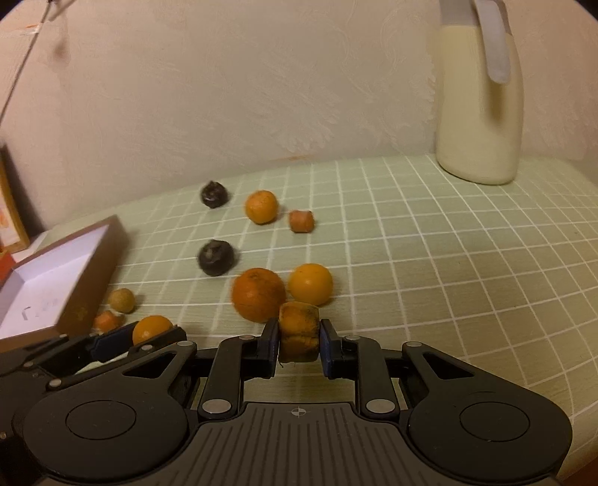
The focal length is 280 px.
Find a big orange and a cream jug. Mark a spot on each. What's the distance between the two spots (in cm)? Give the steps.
Big orange: at (258, 295), depth ≈ 19.8 cm
Cream jug: at (478, 101), depth ≈ 24.5 cm
Gap in the image plane ≈ 32.6 cm
Depth gap = 24.5 − 19.8 = 4.7 cm
Total distance = √(gap in the image plane² + depth gap²) = √(32.6² + 4.7²) = 32.9 cm
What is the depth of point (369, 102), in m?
0.384
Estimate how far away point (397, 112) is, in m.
0.388
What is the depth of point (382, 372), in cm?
7.3
